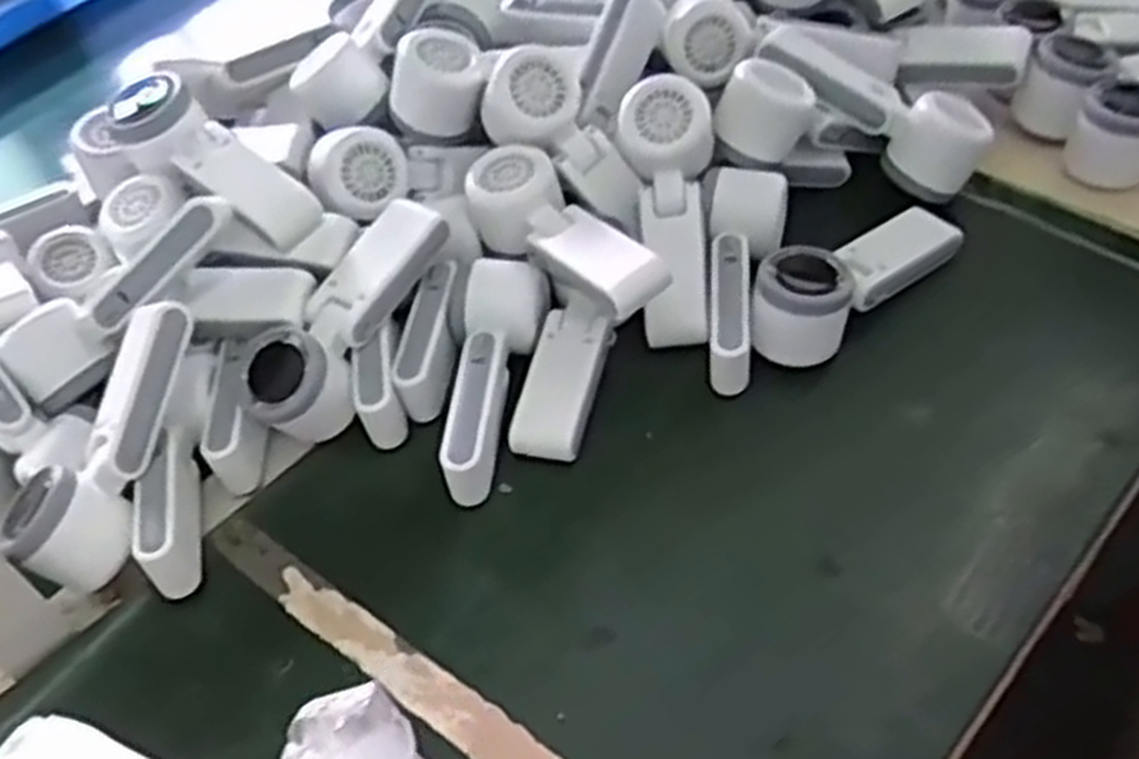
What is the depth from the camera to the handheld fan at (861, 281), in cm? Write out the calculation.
Edges: (753, 350), (922, 207)
Actual size parallel to the image plane: about 14.2 cm
Size in pixels = sqrt((922 - 753)^2 + (350 - 207)^2) = 221 px
Focal length: about 1060 px
Distance = focal length * actual size / size in pixels = 1060 * 14.2 / 221 = 68.1 cm
